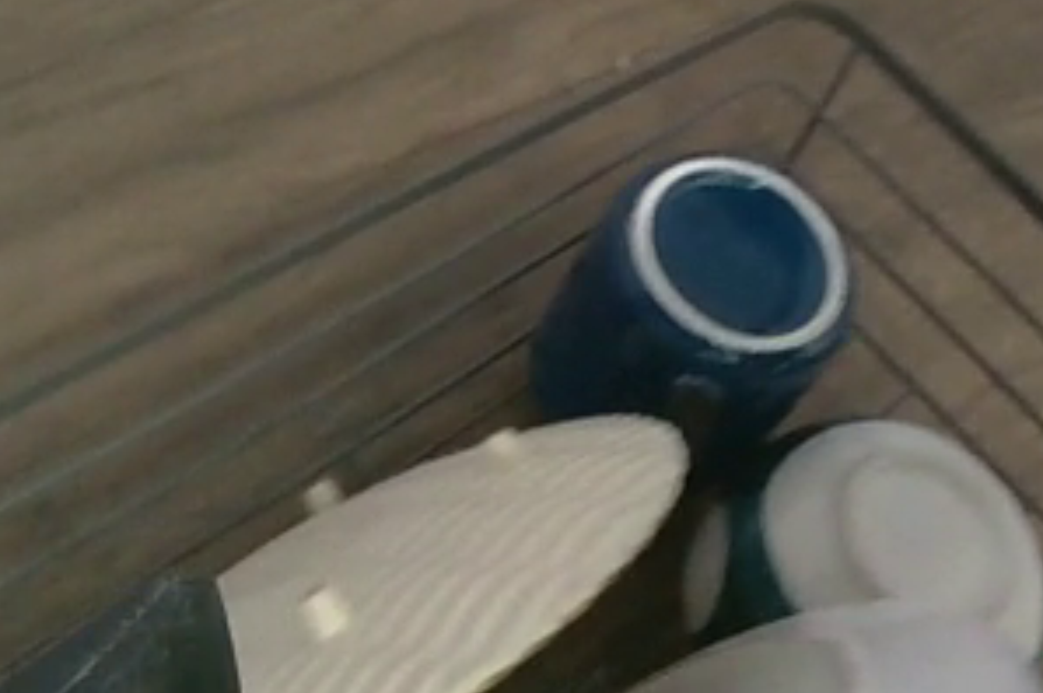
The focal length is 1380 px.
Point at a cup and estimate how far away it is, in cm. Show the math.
Position in the image: (698, 313)
Edge pixels: (584, 246), (810, 381)
Span in the image = √((810 − 584)² + (381 − 246)²) = 263 px
True span ≈ 8.1 cm
Depth = focal length × true span / span in the image = 1380 × 8.1 / 263 = 42.5 cm
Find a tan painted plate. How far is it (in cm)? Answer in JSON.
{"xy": [379, 617], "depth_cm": 28.4}
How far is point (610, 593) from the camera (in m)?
0.453
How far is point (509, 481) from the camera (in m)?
0.330
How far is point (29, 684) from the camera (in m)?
0.075
